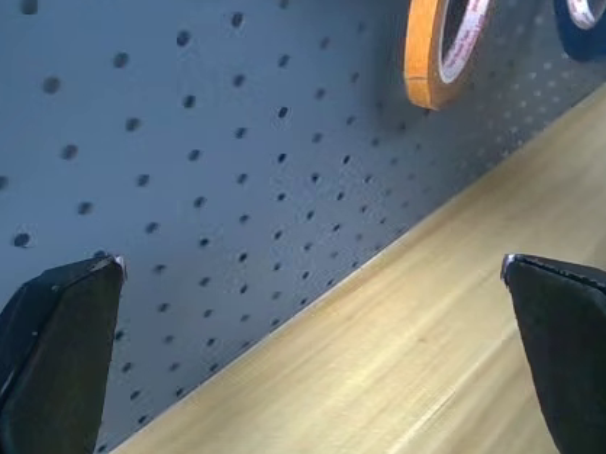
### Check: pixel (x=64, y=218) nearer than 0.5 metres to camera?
Yes.

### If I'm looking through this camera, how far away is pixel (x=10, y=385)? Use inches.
The depth is 2.5 inches.

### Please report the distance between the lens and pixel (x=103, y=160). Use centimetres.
Pixel (x=103, y=160) sits about 19.7 centimetres away.

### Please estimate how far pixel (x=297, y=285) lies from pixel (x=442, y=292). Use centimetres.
Just about 10.2 centimetres.

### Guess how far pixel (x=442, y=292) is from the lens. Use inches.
Estimated at 14.8 inches.

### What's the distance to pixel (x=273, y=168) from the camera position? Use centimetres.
The depth is 26.8 centimetres.

